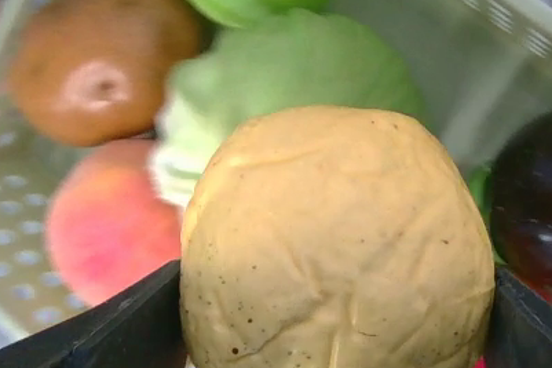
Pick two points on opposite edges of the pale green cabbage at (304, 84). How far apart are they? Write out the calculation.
Physical span ≈ 8.4 cm
Opposite edges: (159, 134), (396, 53)
Apparent span = √((396 - 159)² + (134 - 53)²) = 250 px
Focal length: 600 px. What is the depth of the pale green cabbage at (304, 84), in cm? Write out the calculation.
Distance = focal length × physical span / apparent span = 600 × 8.4 / 250 = 20.2 cm
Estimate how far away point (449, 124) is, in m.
0.25
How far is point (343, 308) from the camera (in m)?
0.11
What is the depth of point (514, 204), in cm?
20.1
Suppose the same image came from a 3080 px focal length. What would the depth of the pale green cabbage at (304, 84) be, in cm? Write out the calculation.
Distance = focal length × physical span / apparent span = 3080 × 8.4 / 250 = 103.5 cm
